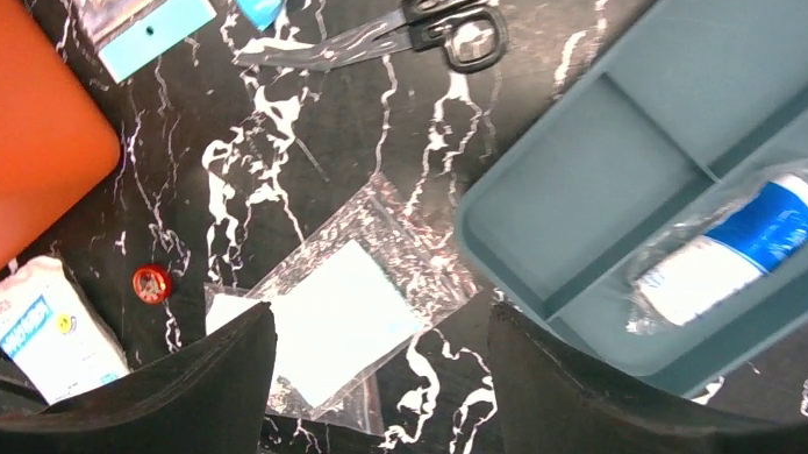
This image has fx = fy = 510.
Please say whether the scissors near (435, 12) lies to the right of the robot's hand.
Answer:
Yes.
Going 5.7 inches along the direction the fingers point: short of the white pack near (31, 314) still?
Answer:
No.
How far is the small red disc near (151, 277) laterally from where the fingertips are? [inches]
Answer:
6.0 inches to the left.
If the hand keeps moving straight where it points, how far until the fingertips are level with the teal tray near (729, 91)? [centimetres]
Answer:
12.4 centimetres along the approach axis.
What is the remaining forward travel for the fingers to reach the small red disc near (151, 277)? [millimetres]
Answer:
119 millimetres ahead.
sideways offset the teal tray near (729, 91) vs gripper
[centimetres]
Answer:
Best guess: 16.6 centimetres to the right.
